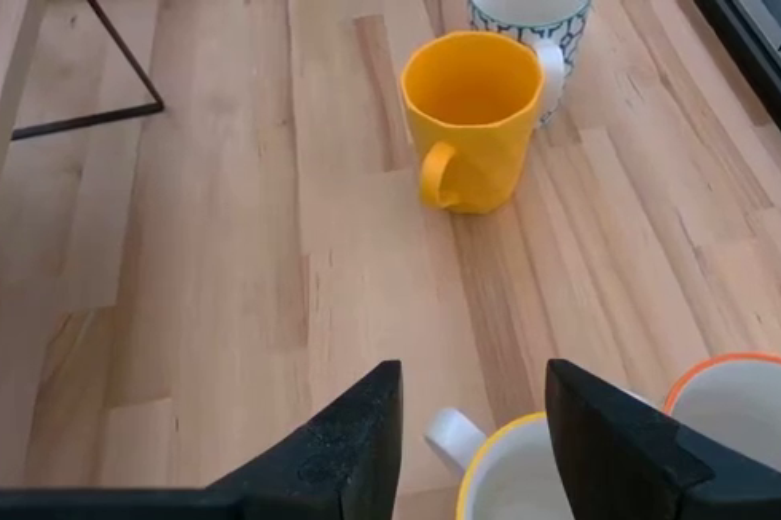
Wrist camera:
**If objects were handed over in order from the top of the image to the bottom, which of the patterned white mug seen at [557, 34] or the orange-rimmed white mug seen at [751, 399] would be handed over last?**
The orange-rimmed white mug

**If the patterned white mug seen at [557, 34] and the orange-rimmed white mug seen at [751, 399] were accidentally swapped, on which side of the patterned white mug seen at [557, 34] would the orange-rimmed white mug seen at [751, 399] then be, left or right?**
Left

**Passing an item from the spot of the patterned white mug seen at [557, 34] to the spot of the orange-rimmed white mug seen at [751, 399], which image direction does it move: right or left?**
Right

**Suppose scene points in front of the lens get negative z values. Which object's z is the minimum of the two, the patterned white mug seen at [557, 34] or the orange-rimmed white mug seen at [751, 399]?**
The patterned white mug

